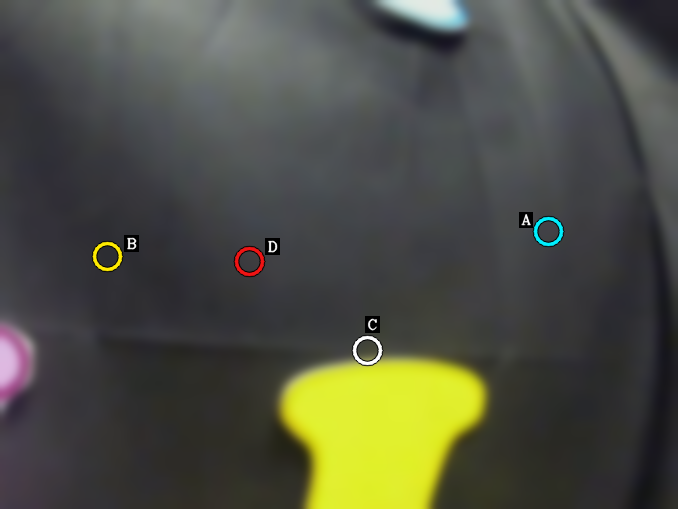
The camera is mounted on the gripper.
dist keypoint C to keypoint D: 10 cm
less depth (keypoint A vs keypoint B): keypoint B
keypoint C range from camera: 35 cm
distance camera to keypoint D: 33 cm
